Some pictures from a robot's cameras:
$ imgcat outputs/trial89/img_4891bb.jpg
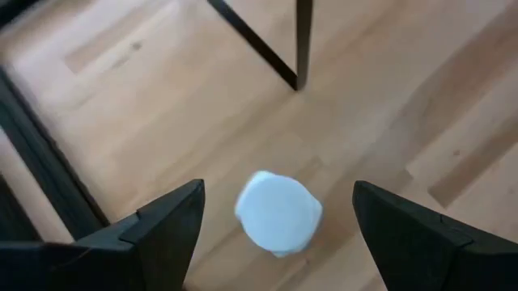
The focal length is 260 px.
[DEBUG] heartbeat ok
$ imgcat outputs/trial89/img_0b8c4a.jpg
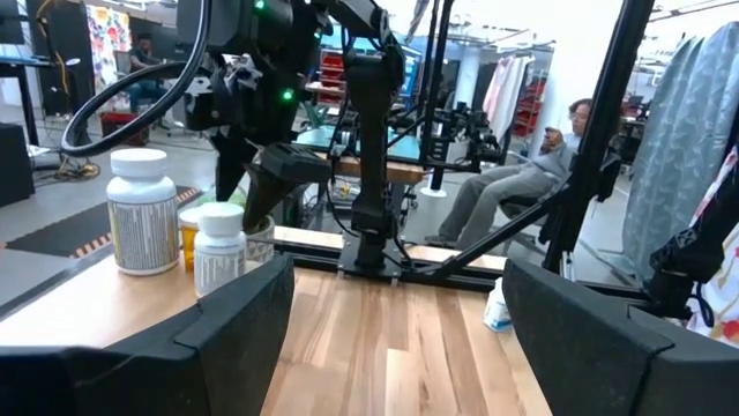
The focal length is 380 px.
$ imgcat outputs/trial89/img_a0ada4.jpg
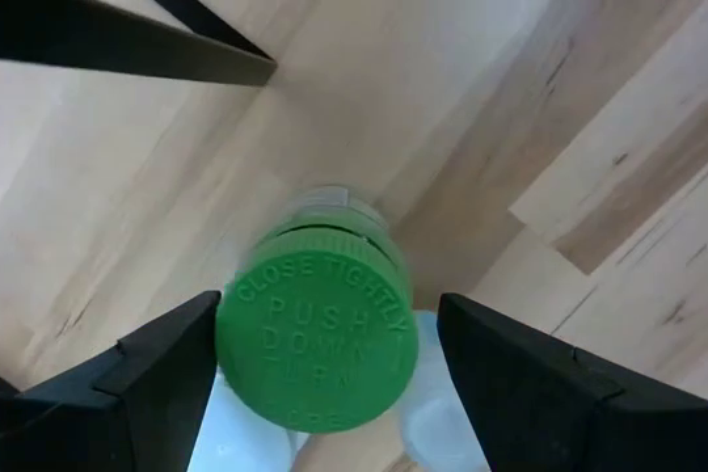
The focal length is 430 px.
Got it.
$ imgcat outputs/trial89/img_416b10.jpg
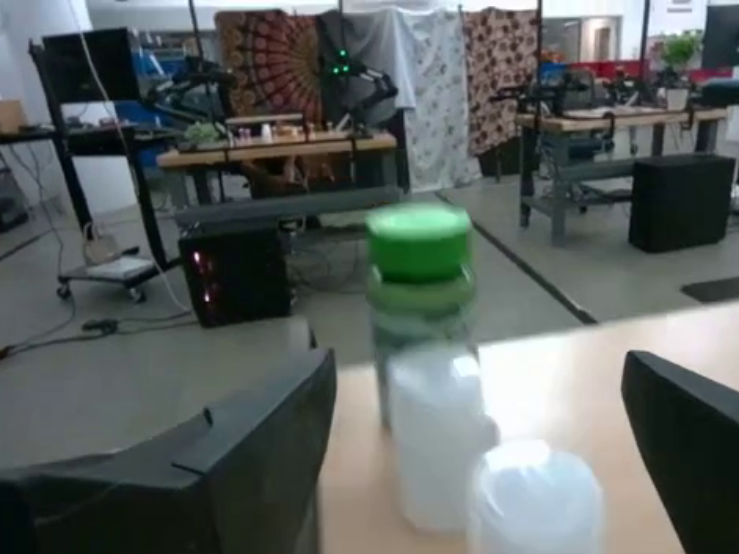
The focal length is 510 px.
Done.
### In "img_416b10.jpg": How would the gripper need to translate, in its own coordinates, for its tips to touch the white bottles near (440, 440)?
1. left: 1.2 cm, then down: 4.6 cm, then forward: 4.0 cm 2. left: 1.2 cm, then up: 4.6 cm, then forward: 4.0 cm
1

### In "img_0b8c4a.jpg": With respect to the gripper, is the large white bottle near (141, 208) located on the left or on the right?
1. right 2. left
2

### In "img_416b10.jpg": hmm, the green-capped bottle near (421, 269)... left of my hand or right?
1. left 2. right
1

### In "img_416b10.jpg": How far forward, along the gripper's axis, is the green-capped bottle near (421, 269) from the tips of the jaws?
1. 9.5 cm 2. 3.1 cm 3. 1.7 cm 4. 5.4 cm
1

